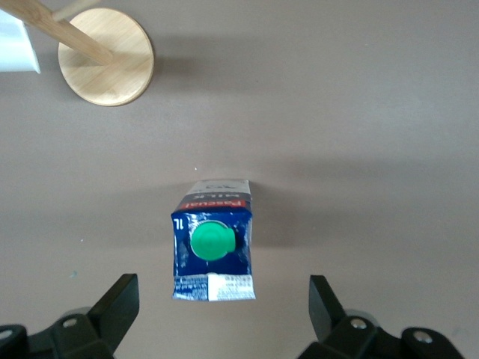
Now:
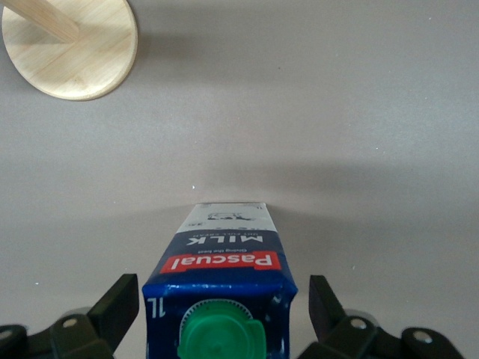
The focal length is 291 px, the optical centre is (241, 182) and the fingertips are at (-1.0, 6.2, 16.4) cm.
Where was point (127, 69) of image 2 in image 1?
[147, 83]
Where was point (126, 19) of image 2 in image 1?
[146, 47]
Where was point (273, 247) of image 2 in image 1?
[243, 199]
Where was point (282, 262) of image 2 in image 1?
[247, 204]
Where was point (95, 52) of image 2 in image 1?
[124, 71]
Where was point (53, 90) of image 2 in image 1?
[94, 99]
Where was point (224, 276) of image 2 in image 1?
[214, 210]
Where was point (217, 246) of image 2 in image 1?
[211, 198]
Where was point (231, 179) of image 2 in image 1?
[223, 163]
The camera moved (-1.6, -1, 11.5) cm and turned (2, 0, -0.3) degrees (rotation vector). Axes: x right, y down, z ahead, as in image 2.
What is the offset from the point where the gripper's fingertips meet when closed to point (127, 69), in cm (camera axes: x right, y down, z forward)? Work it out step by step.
Match in image 1: (147, 83)
Lens distortion: small
With the camera's turn undone = (147, 83) rotated by (-2, 0, 0.3) degrees = (149, 94)
Disparity in y = 94 − 69 = 25 px
Pixels from centre = 94 − 182 = -88 px
Depth = (focal length × move down − pixels from centre × move ahead) / disparity = (291 × (-1) − (-88) × 11.5) / 25 = (-291 − (-1012)) / 25 = 721 / 25 = 28.8 cm
Right of the camera ≈ -11.4 cm
Down from the camera ≈ -11.3 cm
From the fingertips = (right, down, depth) − fingertips = (-11.4, -11.3, 28.8) − (-1.0, 6.2, 16.4) = (-10.4, -17.5, 12.4) cm
Would closing now pinch that exact spot? no
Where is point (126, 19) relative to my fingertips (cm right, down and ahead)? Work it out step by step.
Match in image 1: (146, 47)
Lens distortion: small
With the camera's turn undone = (146, 47) rotated by (-2, 0, 0.3) degrees = (148, 59)
Disparity in y = 59 − 19 = 40 px
Pixels from centre = 59 − 182 = -123 px
Depth = (focal length × move down − pixels from centre × move ahead) / disparity = (291 × (-1) − (-123) × 11.5) / 40 = (-291 − (-1414.5)) / 40 = 1123.5 / 40 = 28.1 cm
Right of the camera ≈ -11.3 cm
Down from the camera ≈ -16.1 cm
From the fingertips = (right, down, depth) − fingertips = (-11.3, -16.1, 28.1) − (-1.0, 6.2, 16.4) = (-10.3, -22.3, 11.7) cm
Would closing now pinch that exact spot? no
